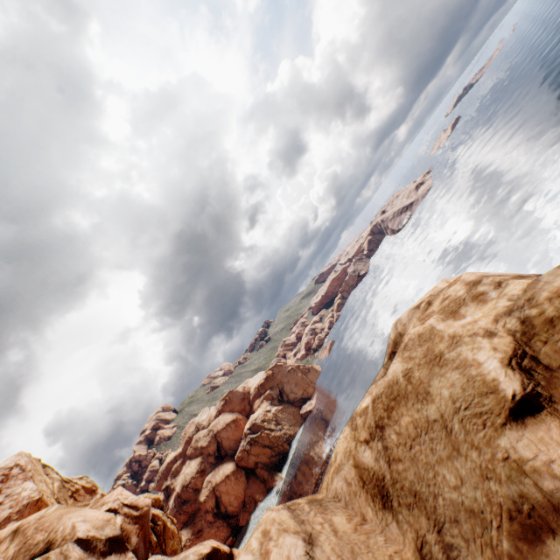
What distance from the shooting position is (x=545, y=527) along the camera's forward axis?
5.28 feet

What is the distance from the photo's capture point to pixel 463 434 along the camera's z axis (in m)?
2.31

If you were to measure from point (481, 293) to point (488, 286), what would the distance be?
3.7 inches

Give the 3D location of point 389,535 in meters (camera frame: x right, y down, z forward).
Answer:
(1.12, 2.61, 2.86)

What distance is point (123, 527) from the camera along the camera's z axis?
758 cm

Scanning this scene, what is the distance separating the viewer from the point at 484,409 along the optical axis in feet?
7.17

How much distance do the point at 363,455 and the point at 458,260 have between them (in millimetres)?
77910

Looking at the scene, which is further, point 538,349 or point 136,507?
point 136,507

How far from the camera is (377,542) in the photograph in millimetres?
2801

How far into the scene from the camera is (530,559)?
1.64 m

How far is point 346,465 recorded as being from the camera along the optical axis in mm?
3770

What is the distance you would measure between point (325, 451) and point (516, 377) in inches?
3195

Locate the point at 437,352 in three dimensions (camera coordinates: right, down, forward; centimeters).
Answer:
(176, 81, 313)

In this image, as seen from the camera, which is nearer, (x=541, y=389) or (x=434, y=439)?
(x=541, y=389)

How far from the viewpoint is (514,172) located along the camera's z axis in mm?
70250

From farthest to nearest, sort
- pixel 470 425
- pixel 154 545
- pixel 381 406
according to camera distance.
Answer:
pixel 154 545 > pixel 381 406 > pixel 470 425

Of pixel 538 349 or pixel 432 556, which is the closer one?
pixel 538 349

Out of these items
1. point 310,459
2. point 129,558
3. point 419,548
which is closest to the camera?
point 419,548

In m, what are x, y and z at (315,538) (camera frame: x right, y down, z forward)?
(0.36, 2.65, 2.88)

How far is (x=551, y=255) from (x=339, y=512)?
187ft

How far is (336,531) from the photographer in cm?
298

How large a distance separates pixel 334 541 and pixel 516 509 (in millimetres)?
1872

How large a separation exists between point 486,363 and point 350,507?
2.43 meters
